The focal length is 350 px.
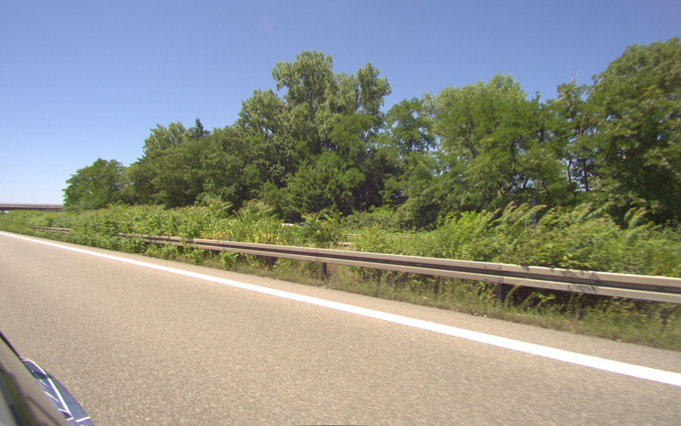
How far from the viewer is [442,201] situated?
3531cm

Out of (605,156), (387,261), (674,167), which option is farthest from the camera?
(605,156)

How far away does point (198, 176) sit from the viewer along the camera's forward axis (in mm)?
63279

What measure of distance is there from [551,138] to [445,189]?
504 inches

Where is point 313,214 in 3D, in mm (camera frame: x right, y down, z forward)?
(-675, 78, 10817)

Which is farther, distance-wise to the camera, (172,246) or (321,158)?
(321,158)

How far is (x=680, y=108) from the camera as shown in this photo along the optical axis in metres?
25.2

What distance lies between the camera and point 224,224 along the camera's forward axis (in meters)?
11.2

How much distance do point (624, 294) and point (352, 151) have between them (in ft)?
139

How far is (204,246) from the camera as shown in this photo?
1142 cm

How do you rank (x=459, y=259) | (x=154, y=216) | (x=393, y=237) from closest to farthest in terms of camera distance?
(x=459, y=259) → (x=393, y=237) → (x=154, y=216)

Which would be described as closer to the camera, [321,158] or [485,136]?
[485,136]

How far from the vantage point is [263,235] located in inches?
387

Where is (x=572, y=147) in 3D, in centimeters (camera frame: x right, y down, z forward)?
(1720, -456, 2564)

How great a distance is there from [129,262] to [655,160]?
30.0 m

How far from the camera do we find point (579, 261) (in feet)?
16.5

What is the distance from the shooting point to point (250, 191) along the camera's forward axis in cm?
6291

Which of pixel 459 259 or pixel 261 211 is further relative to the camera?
pixel 261 211

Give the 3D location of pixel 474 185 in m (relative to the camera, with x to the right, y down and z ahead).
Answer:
(11.80, -2.13, 30.09)

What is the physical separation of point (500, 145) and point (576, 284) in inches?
1112

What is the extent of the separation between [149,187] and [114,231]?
213ft

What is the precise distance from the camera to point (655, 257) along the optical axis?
14.6ft

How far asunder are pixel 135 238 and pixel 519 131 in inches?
1072
